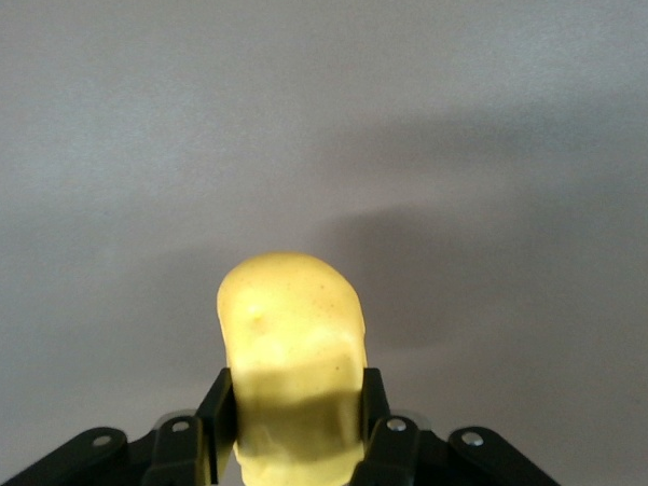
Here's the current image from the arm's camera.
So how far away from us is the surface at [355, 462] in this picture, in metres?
That's 0.139 m.
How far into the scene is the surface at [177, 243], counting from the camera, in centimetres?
25.7 cm, roughly.
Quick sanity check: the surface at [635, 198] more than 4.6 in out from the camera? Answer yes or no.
yes
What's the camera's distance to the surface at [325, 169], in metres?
Roughly 0.246 m.
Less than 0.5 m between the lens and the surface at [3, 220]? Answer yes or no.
yes
